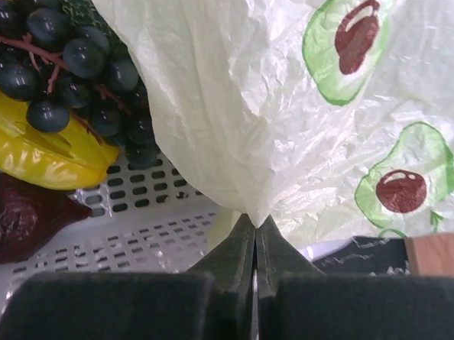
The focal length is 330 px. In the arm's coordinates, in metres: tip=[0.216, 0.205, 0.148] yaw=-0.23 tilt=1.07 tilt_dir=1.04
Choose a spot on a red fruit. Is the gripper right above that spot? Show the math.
Red fruit: at (17, 212)
Where the gripper would land: (178, 214)
Gap right in the image ~ -0.098 m
Gap up in the image ~ 0.003 m
Image right, in the arm's axes = (cos(yaw), sin(yaw)) = (cos(-0.23), sin(-0.23)) = (0.974, -0.228)
Image up, in the arm's axes = (-sin(yaw), cos(yaw)) = (0.228, 0.974)
Move = gap right * image right + gap up * image up = -0.098 * (0.974, -0.228) + 0.003 * (0.228, 0.974) = (-0.095, 0.025) m
Goal = tip + move = (0.216, 0.205) + (-0.095, 0.025) = (0.121, 0.230) m
Distance to move = sqrt((-0.095)**2 + 0.025**2) = 0.098 m
Lined up (within 0.02 m)? 0.098 >= 0.02, so no
